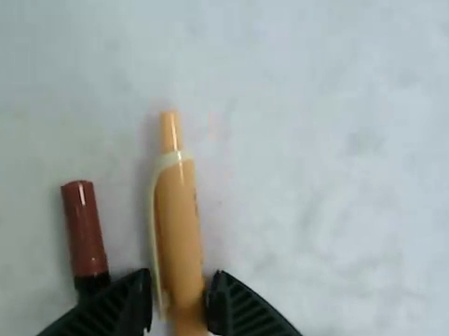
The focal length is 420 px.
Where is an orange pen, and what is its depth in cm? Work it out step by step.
Location: (179, 262)
Edges: (155, 278), (202, 274)
Span in pixels = √((202 - 155)² + (278 - 274)²) = 47 px
Actual span ≈ 1.5 cm
Distance from the camera = focal length × actual span / span in pixels = 420 × 1.5 / 47 = 13.4 cm
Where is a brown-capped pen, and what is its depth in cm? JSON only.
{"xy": [82, 230], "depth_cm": 12.6}
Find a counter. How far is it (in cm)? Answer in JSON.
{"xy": [332, 131], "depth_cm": 13.1}
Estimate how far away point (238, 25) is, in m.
0.123
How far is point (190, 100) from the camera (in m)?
0.128
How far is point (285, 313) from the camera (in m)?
0.141
